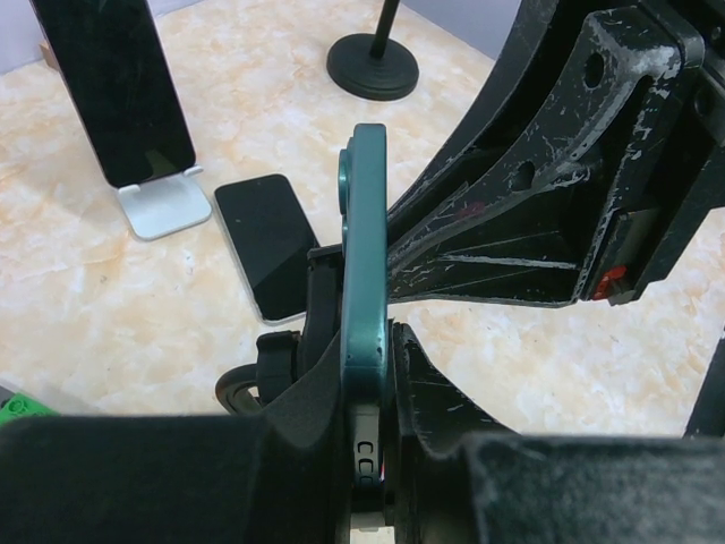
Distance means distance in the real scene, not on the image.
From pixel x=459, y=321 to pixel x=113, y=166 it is 30 centimetres.
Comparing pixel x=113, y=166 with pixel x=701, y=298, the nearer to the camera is pixel x=113, y=166.
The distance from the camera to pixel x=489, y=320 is 43 centimetres.
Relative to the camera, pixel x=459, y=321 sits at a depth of 43 centimetres.
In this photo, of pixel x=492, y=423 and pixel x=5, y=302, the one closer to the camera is pixel x=492, y=423.
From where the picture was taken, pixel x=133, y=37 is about 35 centimetres away.
